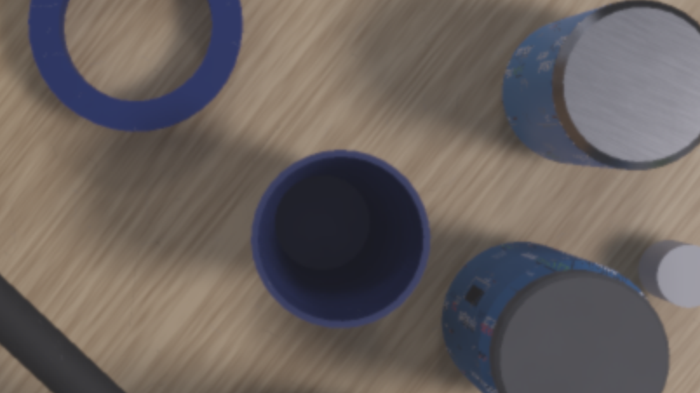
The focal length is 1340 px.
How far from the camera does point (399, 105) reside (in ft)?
2.274

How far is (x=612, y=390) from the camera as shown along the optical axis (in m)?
0.583

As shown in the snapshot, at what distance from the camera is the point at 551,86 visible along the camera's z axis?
1.948ft

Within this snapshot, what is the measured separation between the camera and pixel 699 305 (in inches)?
26.84

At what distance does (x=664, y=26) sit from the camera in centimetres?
59.2

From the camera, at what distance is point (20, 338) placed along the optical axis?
547mm

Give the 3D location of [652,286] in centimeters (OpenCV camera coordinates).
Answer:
(15.0, 4.5, 69.1)

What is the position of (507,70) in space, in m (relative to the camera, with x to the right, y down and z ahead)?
(0.079, -0.064, 0.688)

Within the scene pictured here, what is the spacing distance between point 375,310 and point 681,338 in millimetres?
200

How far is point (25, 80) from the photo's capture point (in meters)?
0.674

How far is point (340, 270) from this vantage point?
68.2 centimetres

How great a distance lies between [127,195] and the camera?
0.682 meters

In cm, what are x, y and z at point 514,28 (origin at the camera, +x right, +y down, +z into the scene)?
(8.3, -8.6, 69.7)
